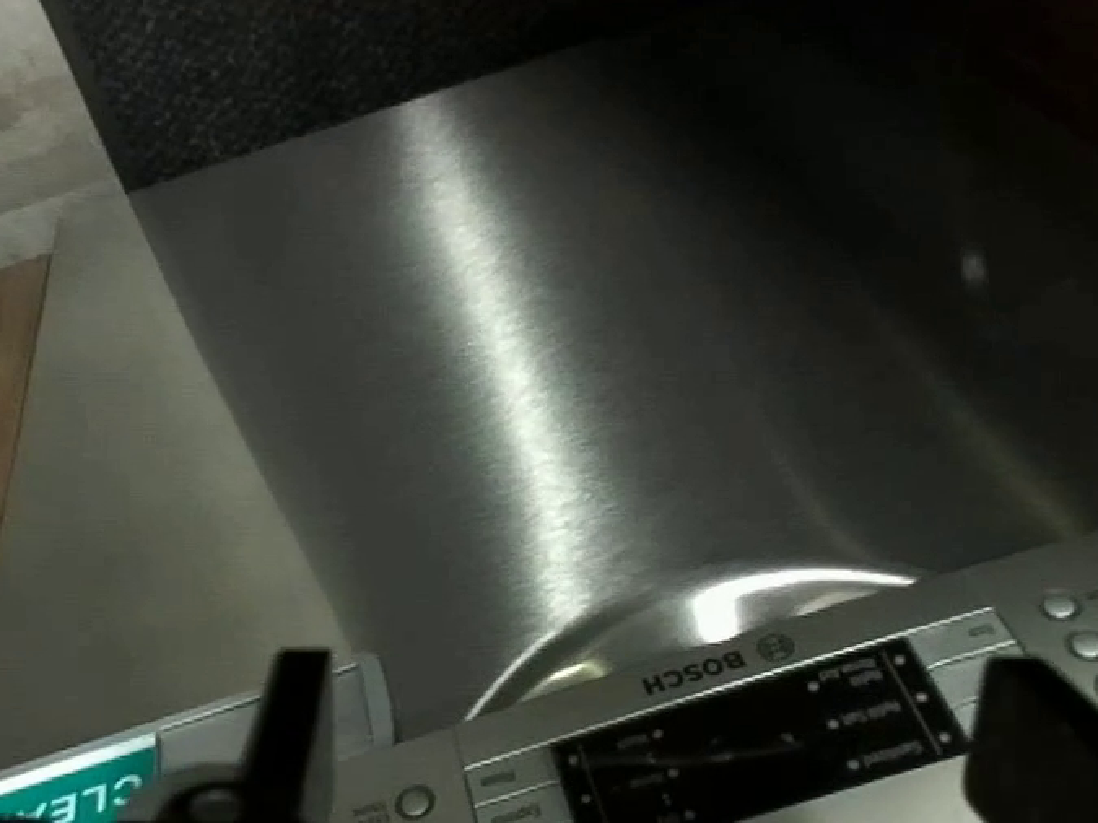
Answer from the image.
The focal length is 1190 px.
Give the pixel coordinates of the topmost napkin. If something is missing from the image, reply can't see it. can't see it
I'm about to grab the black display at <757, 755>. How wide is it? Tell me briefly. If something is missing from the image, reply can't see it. To fit around the black display at <757, 755>, the fingers should spread 1.7 inches.
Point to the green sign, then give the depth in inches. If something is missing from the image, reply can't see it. <65, 789>, 17.6 inches
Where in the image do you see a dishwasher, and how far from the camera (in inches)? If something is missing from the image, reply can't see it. <727, 339>, 22.1 inches
